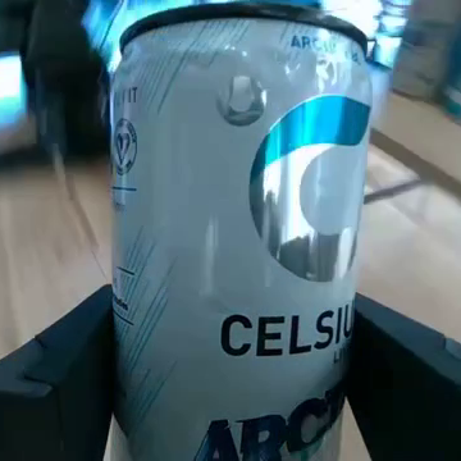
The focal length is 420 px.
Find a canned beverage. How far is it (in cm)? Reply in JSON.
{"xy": [241, 90], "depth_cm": 6.5}
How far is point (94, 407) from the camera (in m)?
0.075
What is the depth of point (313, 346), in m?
0.074
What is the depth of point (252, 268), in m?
0.069
